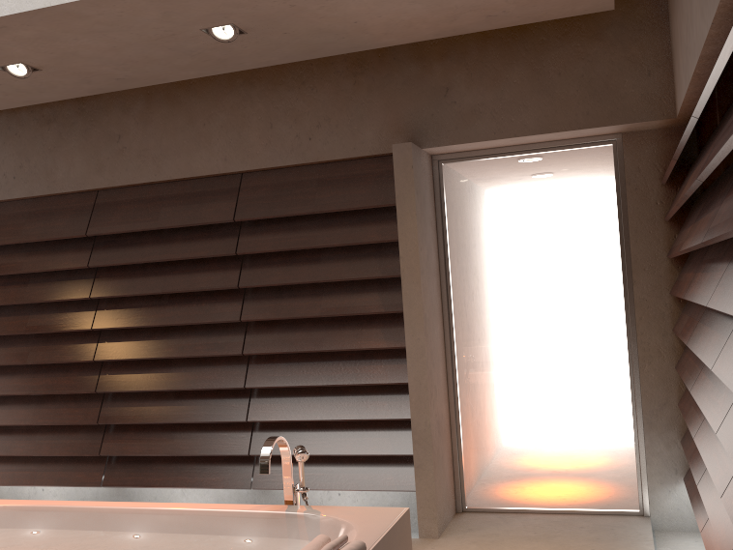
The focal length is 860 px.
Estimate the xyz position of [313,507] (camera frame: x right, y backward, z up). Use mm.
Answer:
(-188, -3041, -829)

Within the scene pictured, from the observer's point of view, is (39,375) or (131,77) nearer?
(131,77)

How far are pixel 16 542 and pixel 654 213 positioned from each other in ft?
11.1

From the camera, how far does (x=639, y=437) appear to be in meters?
4.54

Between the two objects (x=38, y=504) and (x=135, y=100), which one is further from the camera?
(x=135, y=100)

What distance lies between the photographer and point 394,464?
4629mm

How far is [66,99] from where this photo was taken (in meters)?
4.92

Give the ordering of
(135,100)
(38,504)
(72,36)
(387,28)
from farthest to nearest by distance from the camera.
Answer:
(135,100) → (387,28) → (72,36) → (38,504)

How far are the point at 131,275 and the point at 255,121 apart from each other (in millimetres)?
1192

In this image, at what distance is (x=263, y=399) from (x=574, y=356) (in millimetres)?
1726

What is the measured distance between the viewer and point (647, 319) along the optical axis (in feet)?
14.9

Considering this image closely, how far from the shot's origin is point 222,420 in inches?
190

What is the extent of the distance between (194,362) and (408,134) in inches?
70.9

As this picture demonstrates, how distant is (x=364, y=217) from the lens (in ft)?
15.4

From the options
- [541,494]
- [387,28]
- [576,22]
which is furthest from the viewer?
[541,494]

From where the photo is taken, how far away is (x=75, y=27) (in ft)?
12.1

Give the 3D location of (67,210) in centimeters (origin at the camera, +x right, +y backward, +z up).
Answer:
(-186, -524, 40)

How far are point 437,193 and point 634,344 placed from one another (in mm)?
1320

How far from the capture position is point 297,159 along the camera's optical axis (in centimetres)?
479

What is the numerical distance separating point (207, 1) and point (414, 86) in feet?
4.69

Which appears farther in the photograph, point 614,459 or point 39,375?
point 39,375

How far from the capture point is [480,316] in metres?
4.80

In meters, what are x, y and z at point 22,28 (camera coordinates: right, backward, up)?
(-1.49, -3.65, 1.07)
